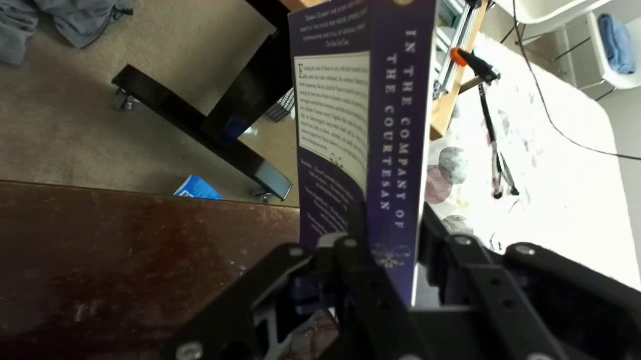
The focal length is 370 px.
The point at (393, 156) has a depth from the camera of 5.3 inches.
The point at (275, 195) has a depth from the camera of 48.2 inches.
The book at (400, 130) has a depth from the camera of 5.1 inches.
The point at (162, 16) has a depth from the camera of 49.0 inches.
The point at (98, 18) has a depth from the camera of 42.4 inches.
